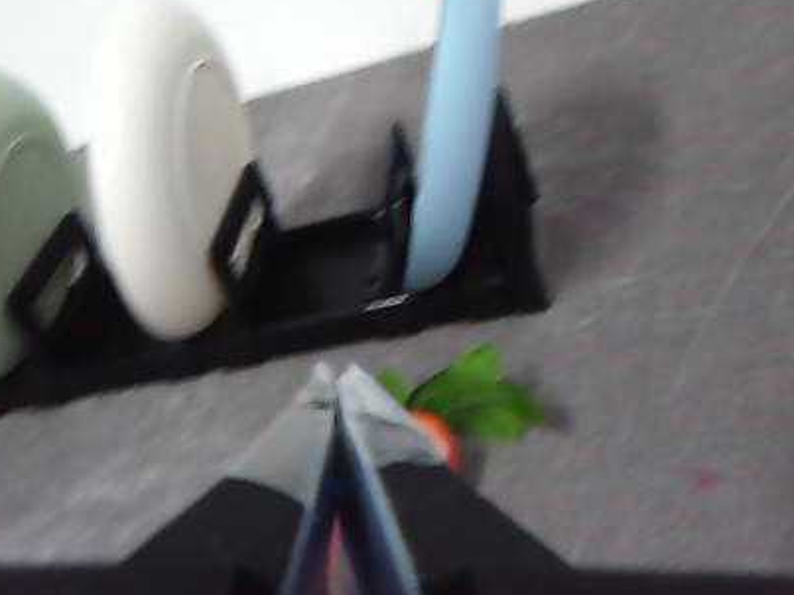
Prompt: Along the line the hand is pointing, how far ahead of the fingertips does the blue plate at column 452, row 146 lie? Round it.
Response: roughly 26 centimetres

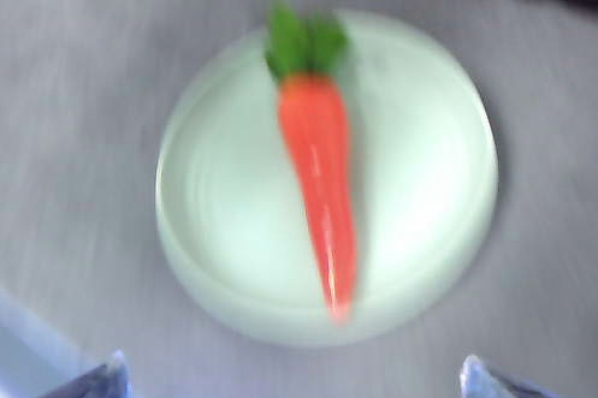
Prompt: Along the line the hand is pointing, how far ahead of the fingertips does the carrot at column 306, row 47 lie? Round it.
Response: roughly 23 centimetres

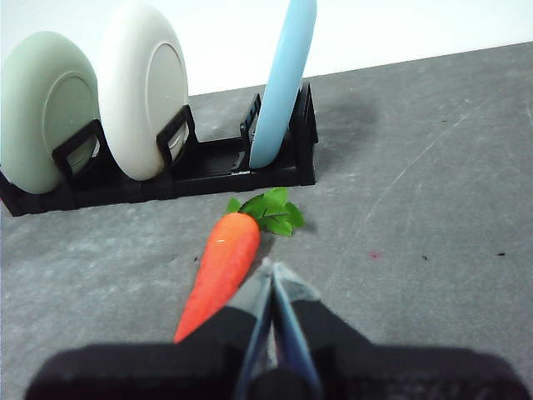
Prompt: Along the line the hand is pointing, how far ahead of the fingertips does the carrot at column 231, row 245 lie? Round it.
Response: roughly 15 centimetres

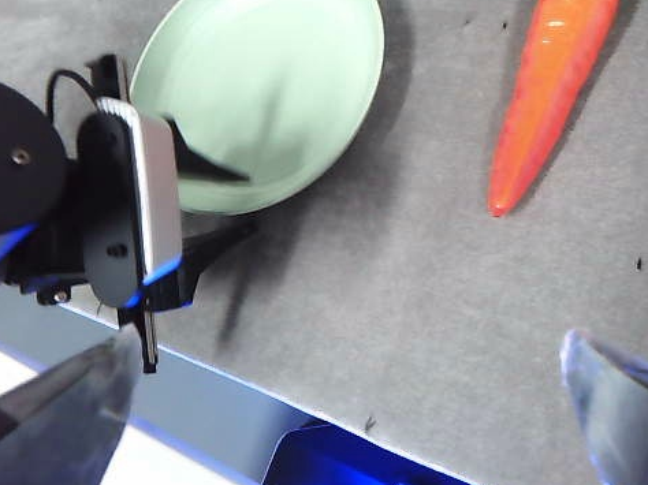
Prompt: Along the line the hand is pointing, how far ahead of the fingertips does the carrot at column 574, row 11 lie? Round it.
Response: roughly 23 centimetres

